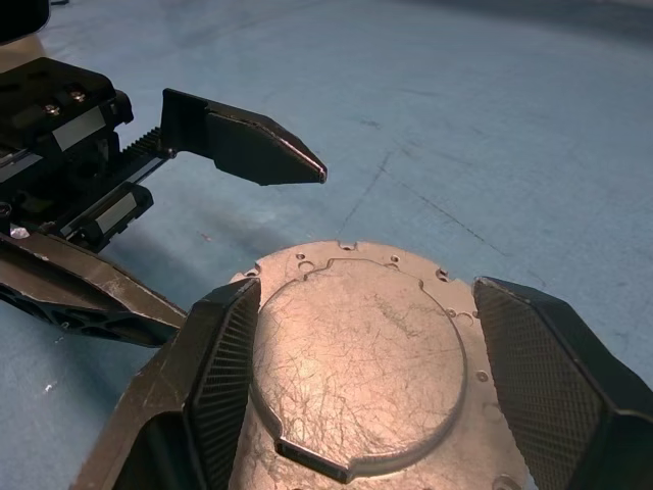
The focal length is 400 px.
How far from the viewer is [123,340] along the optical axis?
10.7cm

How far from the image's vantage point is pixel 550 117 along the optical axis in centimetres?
27.9

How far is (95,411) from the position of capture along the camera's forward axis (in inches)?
5.71

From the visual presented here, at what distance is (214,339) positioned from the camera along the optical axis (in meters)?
0.07

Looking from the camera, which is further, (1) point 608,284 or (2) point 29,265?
(1) point 608,284

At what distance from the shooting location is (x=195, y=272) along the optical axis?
0.624 ft

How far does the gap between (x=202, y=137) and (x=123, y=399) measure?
12.0cm

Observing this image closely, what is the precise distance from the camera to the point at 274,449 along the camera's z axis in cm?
8.6

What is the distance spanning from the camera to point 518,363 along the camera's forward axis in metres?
0.08

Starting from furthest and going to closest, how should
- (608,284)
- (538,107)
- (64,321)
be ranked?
(538,107), (608,284), (64,321)

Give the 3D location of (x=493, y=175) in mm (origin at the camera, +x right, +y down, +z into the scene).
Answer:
(99, -41, 234)

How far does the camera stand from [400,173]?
24.0 centimetres

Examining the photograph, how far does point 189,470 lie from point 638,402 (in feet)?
0.23

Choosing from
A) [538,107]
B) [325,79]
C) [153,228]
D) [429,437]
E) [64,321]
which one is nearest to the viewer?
[429,437]

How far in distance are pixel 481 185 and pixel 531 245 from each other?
0.05 m

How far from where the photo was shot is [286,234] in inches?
8.15

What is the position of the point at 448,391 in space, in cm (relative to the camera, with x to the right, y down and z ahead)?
(2.8, 3.3, 9.1)

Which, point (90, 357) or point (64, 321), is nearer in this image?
point (64, 321)

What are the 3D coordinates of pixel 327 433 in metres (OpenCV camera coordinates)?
(0.001, 0.039, 0.084)

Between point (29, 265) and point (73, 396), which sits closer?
point (29, 265)

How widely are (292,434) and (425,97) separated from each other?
286 millimetres

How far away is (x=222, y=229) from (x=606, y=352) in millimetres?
178

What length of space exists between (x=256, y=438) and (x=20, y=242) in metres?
0.08
